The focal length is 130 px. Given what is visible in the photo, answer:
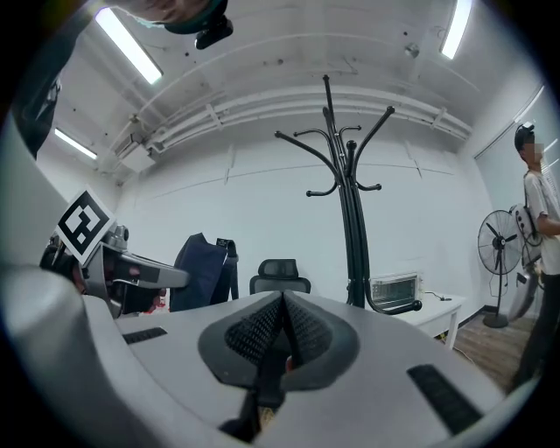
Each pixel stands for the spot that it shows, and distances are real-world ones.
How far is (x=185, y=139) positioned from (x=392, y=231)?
3.040 metres

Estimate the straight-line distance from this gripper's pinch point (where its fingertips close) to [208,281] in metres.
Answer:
0.129

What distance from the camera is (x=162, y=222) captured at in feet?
5.690

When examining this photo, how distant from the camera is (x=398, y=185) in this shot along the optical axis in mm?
1220

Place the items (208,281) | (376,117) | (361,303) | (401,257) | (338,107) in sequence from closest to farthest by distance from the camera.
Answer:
(208,281) < (361,303) < (401,257) < (338,107) < (376,117)

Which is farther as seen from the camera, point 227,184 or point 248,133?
point 248,133

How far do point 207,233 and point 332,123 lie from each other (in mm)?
1619

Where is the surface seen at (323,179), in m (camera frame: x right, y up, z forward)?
(0.464, 0.501, 1.404)

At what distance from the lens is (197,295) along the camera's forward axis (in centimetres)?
16.1

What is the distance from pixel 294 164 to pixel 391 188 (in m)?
1.175

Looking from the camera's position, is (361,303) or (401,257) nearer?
(361,303)

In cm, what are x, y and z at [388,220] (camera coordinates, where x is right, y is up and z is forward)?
(110.6, 4.8, 116.5)

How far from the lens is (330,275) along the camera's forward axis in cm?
115.8

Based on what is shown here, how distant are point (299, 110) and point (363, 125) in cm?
105.1

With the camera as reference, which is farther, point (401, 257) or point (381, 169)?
point (381, 169)

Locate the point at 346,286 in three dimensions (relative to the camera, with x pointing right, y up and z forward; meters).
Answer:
(0.600, -0.578, 1.104)

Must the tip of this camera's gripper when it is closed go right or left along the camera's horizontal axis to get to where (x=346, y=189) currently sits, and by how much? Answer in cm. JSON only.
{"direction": "right", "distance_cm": 18.3}

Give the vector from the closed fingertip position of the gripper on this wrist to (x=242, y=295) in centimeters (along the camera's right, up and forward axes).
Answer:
(-39.6, -67.9, 114.5)

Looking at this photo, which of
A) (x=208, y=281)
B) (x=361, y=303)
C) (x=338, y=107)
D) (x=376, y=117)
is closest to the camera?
(x=208, y=281)

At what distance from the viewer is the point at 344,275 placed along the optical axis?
3.716 feet

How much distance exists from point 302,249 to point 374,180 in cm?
113.3

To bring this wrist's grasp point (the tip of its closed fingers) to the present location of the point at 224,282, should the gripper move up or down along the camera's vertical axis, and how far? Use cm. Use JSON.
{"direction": "down", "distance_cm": 4.3}

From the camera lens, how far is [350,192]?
12.83 inches

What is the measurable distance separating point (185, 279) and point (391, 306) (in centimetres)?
101.5

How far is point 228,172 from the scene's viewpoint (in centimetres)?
167.0

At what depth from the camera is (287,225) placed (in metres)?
1.346

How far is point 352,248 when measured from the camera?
298mm
